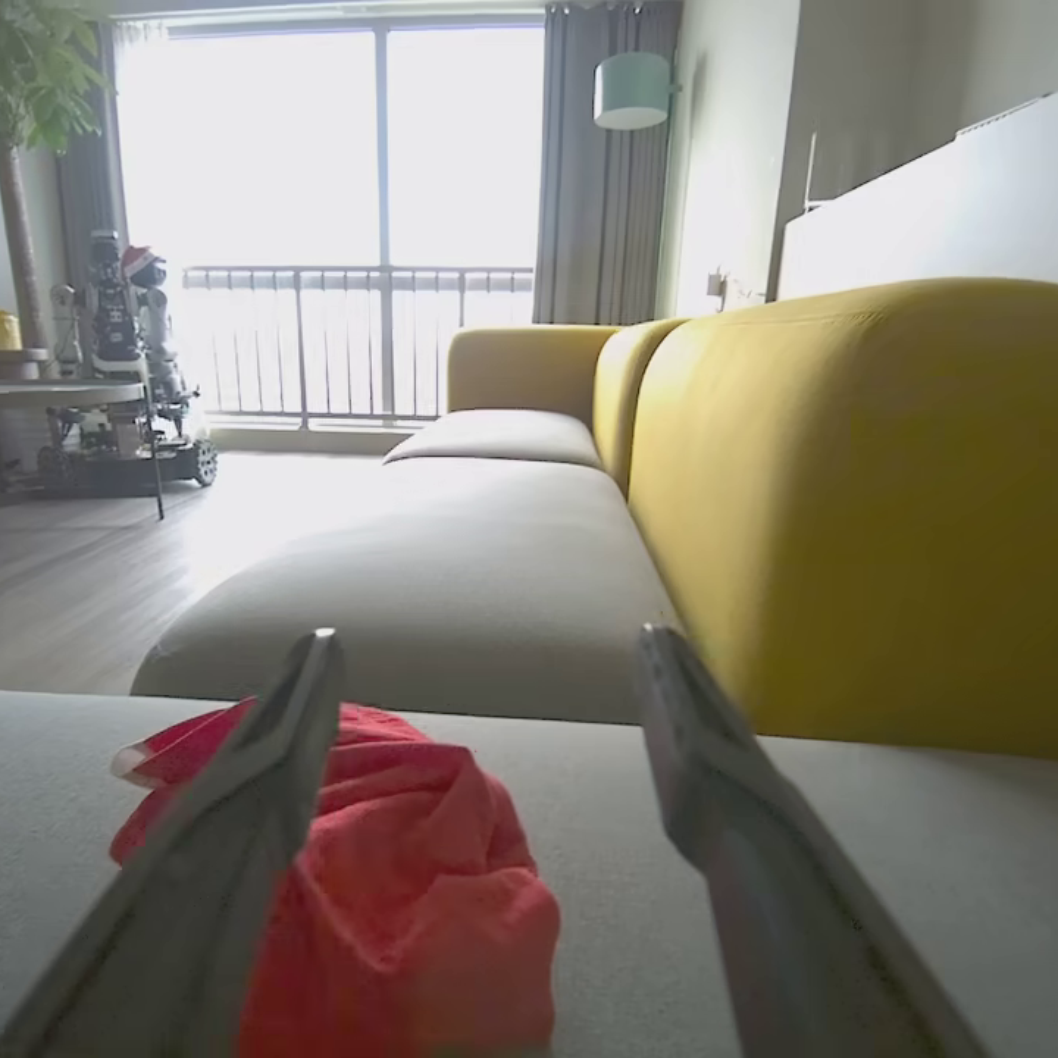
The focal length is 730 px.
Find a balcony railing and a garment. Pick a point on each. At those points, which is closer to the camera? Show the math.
Balcony railing: pixel (315, 343), depth ≈ 368.7 cm
Garment: pixel (412, 930), depth ≈ 21.1 cm
Depths: 21.1 < 368.7
Answer: garment
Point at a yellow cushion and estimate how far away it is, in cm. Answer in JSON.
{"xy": [922, 443], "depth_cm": 49.9}
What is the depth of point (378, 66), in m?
3.317
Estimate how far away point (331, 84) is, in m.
3.370
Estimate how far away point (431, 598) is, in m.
0.745
